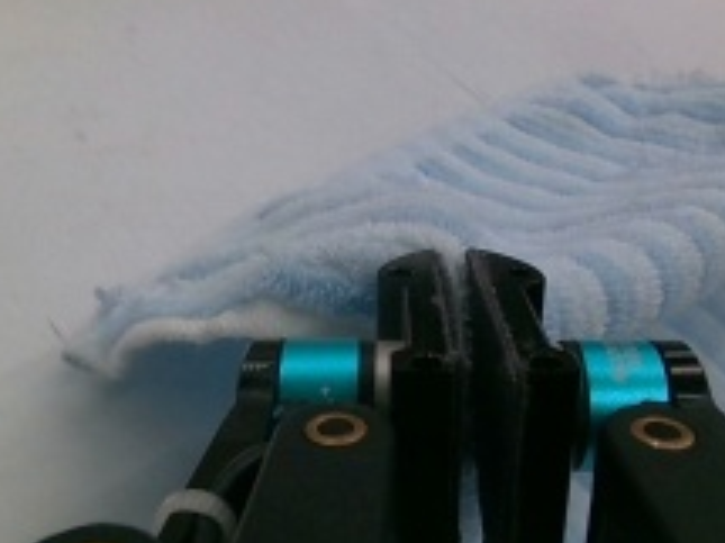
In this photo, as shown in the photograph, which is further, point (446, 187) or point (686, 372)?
point (446, 187)

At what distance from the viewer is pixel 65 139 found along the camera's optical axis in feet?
0.710

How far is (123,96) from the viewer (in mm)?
237

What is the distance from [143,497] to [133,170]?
0.101 metres

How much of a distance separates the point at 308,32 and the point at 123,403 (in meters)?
0.182

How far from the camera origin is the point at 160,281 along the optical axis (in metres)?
0.178

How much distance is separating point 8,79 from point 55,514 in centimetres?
14.2

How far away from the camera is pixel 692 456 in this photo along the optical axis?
0.066m

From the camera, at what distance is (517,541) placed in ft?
0.259

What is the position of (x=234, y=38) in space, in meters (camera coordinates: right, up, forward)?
(-0.048, 0.087, 0.276)

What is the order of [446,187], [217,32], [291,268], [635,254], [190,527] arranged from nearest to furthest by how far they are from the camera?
[190,527] → [291,268] → [635,254] → [446,187] → [217,32]

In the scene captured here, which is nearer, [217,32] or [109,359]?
[109,359]

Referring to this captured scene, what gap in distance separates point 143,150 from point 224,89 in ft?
0.146

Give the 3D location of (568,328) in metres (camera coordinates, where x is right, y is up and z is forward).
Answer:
(0.047, -0.013, 0.167)

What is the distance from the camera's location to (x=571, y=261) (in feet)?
0.577

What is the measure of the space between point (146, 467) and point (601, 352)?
0.359 ft

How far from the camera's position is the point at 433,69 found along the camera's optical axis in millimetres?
303

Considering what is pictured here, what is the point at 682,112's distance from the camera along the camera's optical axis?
24.6cm

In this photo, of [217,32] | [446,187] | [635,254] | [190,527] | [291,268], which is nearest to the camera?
[190,527]

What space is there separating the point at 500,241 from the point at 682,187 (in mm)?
66

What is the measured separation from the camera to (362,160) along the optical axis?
249 millimetres

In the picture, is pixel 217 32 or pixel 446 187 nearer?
pixel 446 187

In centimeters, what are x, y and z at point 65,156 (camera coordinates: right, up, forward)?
(-8.5, 3.3, 21.2)
